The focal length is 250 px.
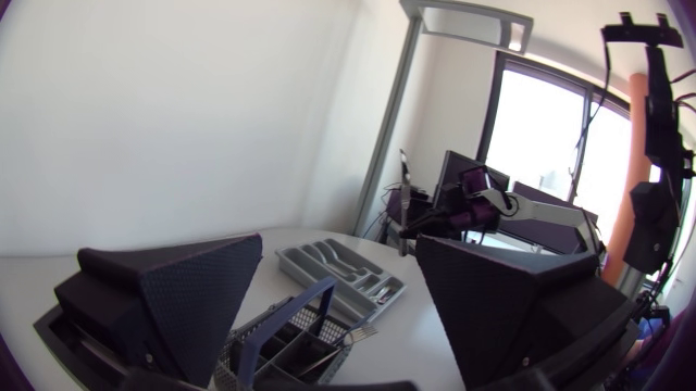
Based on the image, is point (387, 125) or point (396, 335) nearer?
point (396, 335)

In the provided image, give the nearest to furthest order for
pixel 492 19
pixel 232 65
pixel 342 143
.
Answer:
1. pixel 232 65
2. pixel 492 19
3. pixel 342 143

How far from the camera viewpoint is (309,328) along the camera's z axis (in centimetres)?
37.7

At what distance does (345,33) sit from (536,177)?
2319 millimetres

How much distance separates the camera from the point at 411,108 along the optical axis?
203.2cm

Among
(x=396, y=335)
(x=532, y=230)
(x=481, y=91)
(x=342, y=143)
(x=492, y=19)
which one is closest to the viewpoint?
(x=396, y=335)

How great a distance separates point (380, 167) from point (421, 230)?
0.723 m

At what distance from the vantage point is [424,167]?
2.342 metres

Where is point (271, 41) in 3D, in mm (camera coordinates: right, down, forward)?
(-225, -461, 728)

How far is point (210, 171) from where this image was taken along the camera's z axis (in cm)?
70.8

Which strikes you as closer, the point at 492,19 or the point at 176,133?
the point at 176,133

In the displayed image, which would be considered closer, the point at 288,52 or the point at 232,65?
the point at 232,65

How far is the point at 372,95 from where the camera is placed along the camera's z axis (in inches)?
54.60

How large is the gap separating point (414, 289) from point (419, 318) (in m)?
0.180

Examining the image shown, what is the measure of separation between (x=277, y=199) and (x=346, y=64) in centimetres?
70.4

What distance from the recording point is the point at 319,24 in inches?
34.17

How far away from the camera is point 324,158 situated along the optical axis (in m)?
1.190

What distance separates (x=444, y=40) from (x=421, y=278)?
7.964ft

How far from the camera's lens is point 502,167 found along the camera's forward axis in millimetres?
2130

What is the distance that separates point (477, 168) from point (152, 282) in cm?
54.3

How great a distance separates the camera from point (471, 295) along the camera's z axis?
0.193ft

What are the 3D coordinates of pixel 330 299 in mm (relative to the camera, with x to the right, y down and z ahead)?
(-13, 215, 397)

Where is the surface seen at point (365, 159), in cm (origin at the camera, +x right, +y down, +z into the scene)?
(18.0, -11.5, 155.7)
